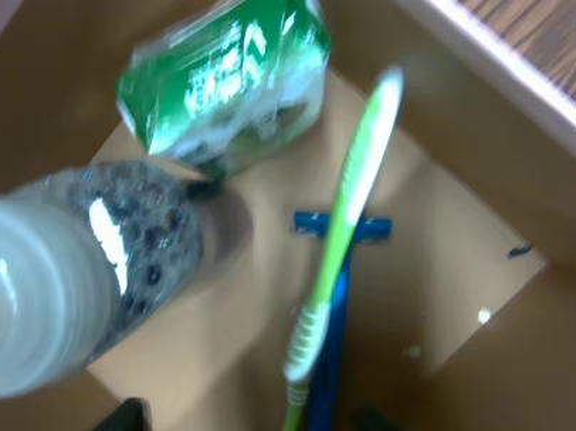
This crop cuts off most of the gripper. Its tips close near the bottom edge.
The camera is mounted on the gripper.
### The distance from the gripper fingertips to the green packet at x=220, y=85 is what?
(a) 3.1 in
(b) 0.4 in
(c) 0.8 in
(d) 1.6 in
a

